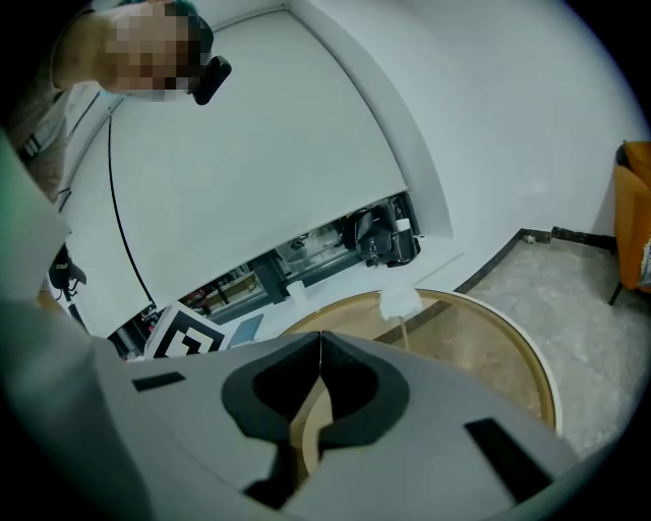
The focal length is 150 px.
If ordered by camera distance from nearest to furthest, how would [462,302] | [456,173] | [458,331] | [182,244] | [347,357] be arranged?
[347,357], [458,331], [462,302], [456,173], [182,244]

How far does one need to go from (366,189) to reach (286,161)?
0.406m

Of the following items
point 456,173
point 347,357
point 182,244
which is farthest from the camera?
point 182,244

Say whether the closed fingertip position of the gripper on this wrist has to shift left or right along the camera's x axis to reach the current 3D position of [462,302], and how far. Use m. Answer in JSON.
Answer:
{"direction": "right", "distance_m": 0.304}

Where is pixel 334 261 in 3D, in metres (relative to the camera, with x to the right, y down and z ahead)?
(0.067, 0.011, 0.929)

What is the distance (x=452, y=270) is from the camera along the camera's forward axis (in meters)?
0.649

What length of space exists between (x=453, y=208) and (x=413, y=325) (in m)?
0.634

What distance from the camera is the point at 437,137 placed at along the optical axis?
1.612ft

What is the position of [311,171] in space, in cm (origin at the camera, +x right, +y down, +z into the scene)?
(-5.2, -40.7, 65.5)

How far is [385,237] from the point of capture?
63.6cm

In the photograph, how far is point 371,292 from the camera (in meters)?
0.449

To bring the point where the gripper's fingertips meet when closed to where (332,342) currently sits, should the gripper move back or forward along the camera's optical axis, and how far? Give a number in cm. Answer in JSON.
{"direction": "back", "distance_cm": 1.8}

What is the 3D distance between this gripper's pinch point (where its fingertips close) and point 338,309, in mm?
384

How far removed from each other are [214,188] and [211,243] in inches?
10.61

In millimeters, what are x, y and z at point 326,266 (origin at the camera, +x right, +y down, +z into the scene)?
(17, 41, 910)

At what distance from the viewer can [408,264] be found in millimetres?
625

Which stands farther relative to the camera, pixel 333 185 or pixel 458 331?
pixel 333 185

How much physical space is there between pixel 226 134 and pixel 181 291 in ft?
2.874

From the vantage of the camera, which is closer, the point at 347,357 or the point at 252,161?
the point at 347,357

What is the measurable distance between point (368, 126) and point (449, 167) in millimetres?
447

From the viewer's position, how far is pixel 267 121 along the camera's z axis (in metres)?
0.574

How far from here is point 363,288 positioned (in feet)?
2.028

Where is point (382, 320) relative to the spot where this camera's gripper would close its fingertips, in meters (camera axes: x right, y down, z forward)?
(0.150, 0.092, 0.232)

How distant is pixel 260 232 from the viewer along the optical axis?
0.684 m

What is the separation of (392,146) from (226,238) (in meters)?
0.973

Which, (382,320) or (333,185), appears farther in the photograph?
(333,185)

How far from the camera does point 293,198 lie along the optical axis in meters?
0.672
